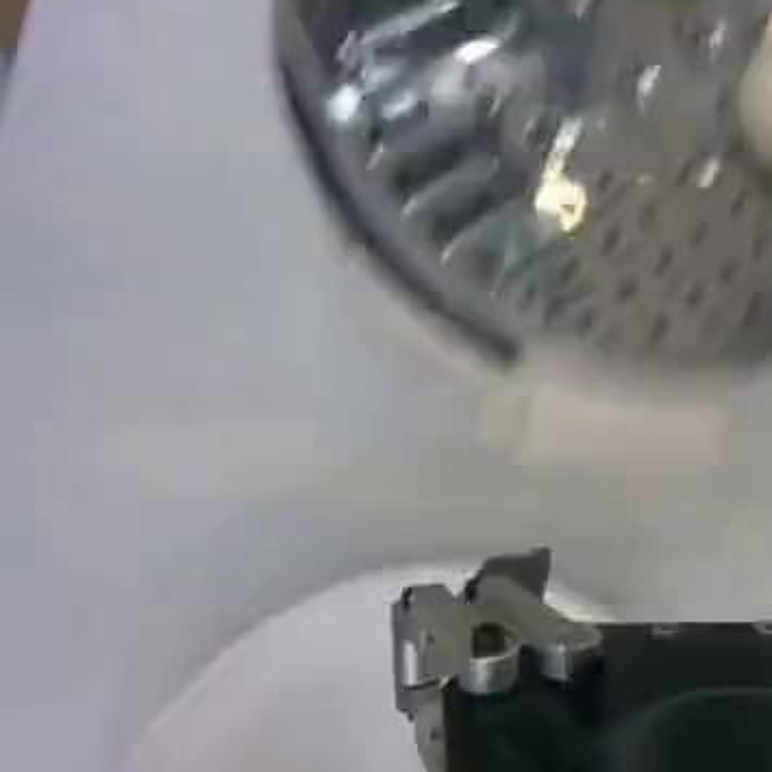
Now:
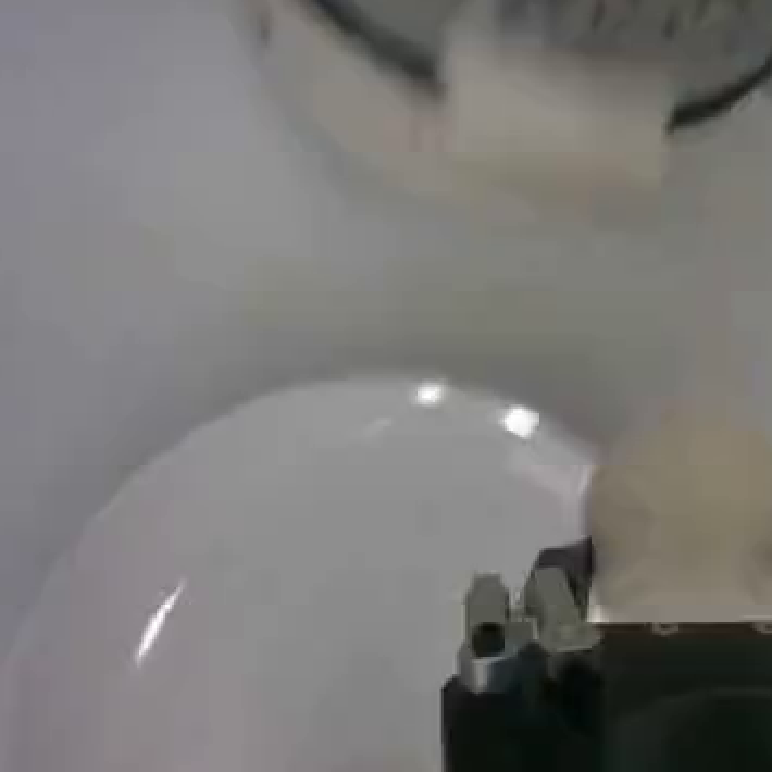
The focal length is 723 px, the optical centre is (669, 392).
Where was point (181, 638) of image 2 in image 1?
out of view
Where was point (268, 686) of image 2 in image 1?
out of view
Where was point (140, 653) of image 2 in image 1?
out of view
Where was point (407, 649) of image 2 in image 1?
out of view
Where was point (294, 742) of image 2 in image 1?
out of view
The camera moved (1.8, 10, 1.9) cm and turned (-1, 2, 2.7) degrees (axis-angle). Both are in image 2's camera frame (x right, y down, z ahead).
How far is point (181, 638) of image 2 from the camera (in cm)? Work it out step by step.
Same point in image 1: out of view, so can't triangulate
Depth ≈ 35.1 cm
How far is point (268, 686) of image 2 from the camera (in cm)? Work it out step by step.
Same point in image 1: out of view, so can't triangulate
Depth ≈ 36.5 cm
